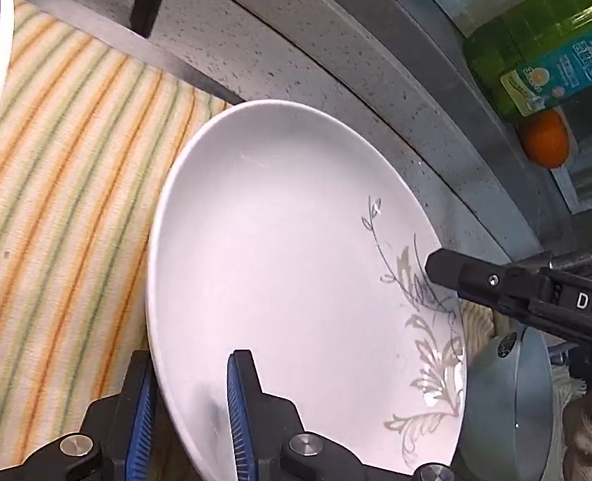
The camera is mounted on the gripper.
### Distance between the striped cloth at (36, 221) and pixel (145, 342) please
53 millimeters

### What distance is the white plate at (272, 277) from the camera at?
166 millimeters

### Distance of pixel (326, 396) from camera < 300 millimeters? True or false?
true

